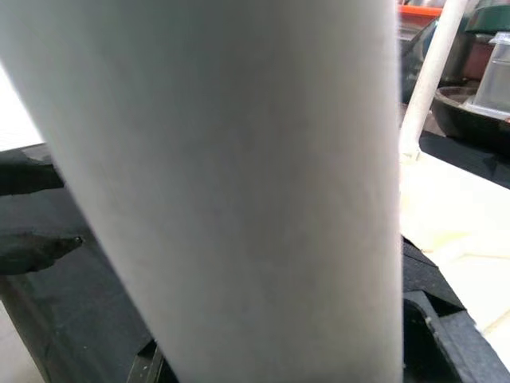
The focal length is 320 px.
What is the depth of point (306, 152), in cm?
4.8
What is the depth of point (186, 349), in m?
0.061
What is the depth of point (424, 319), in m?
0.061
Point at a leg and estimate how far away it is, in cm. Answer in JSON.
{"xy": [240, 183], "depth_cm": 4.8}
